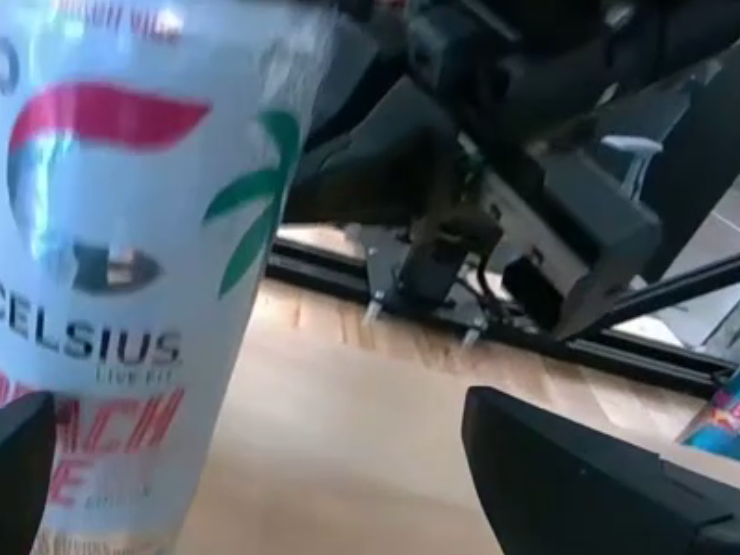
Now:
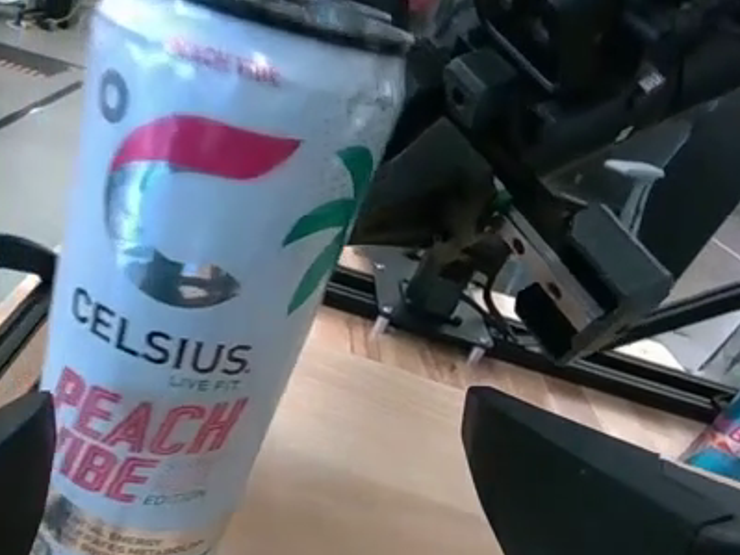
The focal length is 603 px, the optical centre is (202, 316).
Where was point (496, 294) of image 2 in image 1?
[490, 274]
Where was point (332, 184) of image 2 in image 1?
[253, 152]
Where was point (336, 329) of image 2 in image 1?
[328, 317]
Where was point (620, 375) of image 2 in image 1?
[618, 354]
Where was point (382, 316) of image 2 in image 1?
[375, 302]
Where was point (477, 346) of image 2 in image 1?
[472, 328]
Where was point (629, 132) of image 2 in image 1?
[613, 94]
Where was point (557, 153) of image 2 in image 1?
[534, 115]
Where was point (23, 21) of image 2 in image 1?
hidden
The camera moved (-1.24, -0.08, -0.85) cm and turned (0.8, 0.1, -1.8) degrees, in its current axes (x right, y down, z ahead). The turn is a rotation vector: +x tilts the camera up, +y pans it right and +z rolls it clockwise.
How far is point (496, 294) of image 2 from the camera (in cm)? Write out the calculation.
In image 1: (490, 274)
Lens distortion: small
Corrected for the turn = (490, 274) rotated by (-0.8, -0.1, 1.8) degrees = (490, 292)
Shift in x = 490 - 496 = -6 px, too small to triangulate
Depth: about 68.3 cm
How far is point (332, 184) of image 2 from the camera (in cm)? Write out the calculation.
In image 1: (253, 152)
Lens distortion: small
Corrected for the turn = (253, 152) rotated by (-0.8, -0.1, 1.8) degrees = (257, 163)
Shift in x = 257 - 332 = -75 px
Pixels from centre = 257 - 202 = 55 px
Depth = (focal length * move right - pixels from centre * move ahead) / shift = (603 * (-1.24) - 55 * (-0.85)) / (-75) = (-747.72 - (-46.75)) / (-75) = -700.97 / (-75) = 9.3 cm
